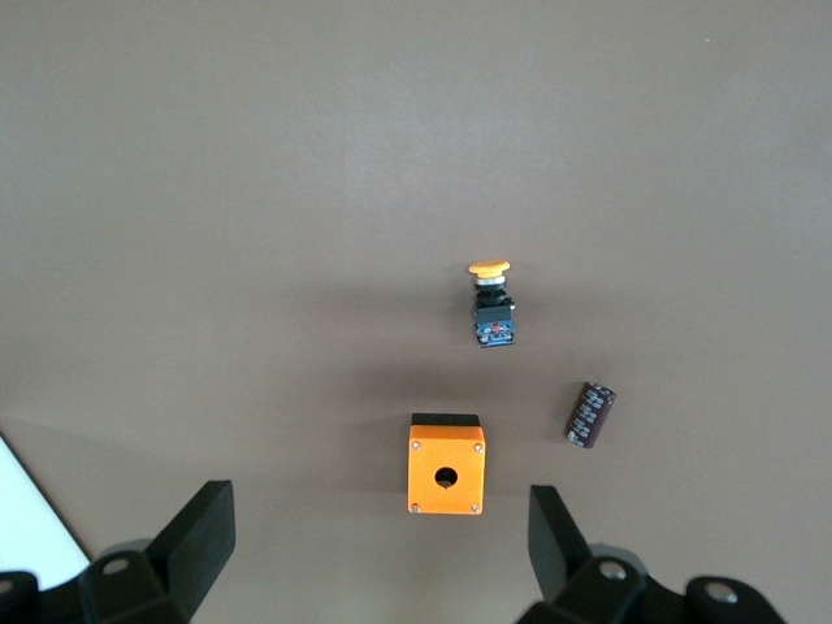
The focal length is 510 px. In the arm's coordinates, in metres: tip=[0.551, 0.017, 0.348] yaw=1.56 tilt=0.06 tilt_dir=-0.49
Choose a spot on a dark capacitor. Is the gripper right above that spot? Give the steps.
Dark capacitor: at (592, 414)
Spot straight below the gripper: (415, 313)
Error right in the picture: about 0.176 m
Error up in the picture: about -0.101 m
Picture right, in the arm's axes = (cos(yaw), sin(yaw)) = (cos(1.56), sin(1.56)) = (0.011, 1.000)
Picture up, in the arm's axes = (-sin(yaw), cos(yaw)) = (-1.000, 0.011)
Move = error right * picture right + error up * picture up = 0.176 * (0.011, 1.000) + (-0.101) * (-1.000, 0.011) = (0.103, 0.175) m
New position = tip + move = (0.551, 0.017) + (0.103, 0.175) = (0.654, 0.192) m
Length of the move = sqrt(0.103^2 + 0.175^2) = 0.203 m
Lined up (within 0.02 m)? 0.203 >= 0.02, so no
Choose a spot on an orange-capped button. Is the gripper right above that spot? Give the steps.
Orange-capped button: at (493, 306)
Spot straight below the gripper: (415, 313)
Error right in the picture: about 0.075 m
Error up in the picture: about 0.010 m
Picture right, in the arm's axes = (cos(yaw), sin(yaw)) = (cos(1.56), sin(1.56)) = (0.011, 1.000)
Picture up, in the arm's axes = (-sin(yaw), cos(yaw)) = (-1.000, 0.011)
Move = error right * picture right + error up * picture up = 0.075 * (0.011, 1.000) + 0.010 * (-1.000, 0.011) = (-0.009, 0.075) m
New position = tip + move = (0.551, 0.017) + (-0.009, 0.075) = (0.542, 0.092) m
Length of the move = sqrt((-0.009)^2 + 0.075^2) = 0.076 m
Lined up (within 0.02 m)? 0.076 >= 0.02, so no
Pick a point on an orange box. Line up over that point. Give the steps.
Orange box: at (445, 463)
Spot straight below the gripper: (415, 313)
Error right in the picture: about 0.027 m
Error up in the picture: about -0.135 m
Picture right, in the arm's axes = (cos(yaw), sin(yaw)) = (cos(1.56), sin(1.56)) = (0.011, 1.000)
Picture up, in the arm's axes = (-sin(yaw), cos(yaw)) = (-1.000, 0.011)
Move = error right * picture right + error up * picture up = 0.027 * (0.011, 1.000) + (-0.135) * (-1.000, 0.011) = (0.135, 0.026) m
New position = tip + move = (0.551, 0.017) + (0.135, 0.026) = (0.686, 0.043) m
Length of the move = sqrt(0.135^2 + 0.026^2) = 0.137 m
Lined up already (within 0.02 m)? 0.137 >= 0.02, so no
